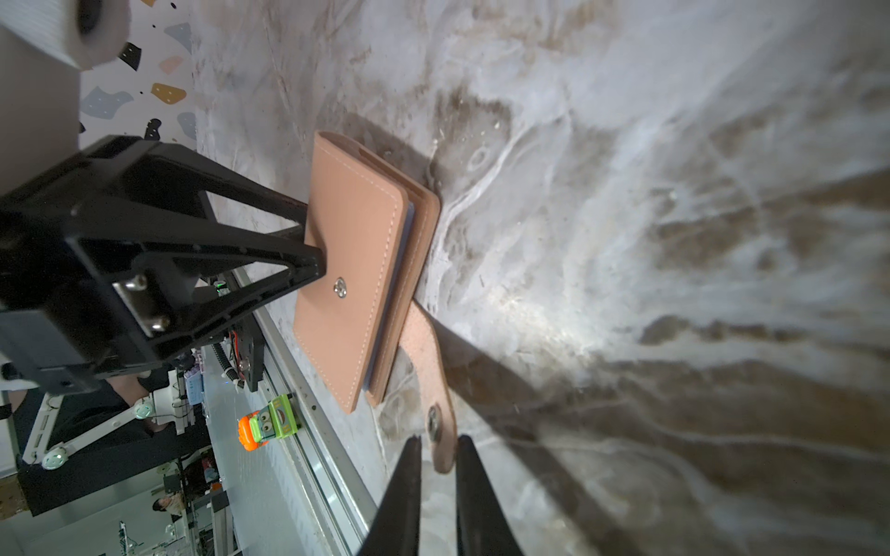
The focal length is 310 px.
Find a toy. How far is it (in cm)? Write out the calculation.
Pixel: (273, 421)
Edge pixels: (238, 433), (293, 412)
Apparent span = √((293 - 238)² + (433 - 412)²) = 59 px
Physical span ≈ 4.3 cm
Distance = focal length · physical span / apparent span = 310 · 4.3 / 59 = 22.6 cm
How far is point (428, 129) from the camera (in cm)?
11.4
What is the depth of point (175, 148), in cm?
14.8
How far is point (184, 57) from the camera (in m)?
0.469
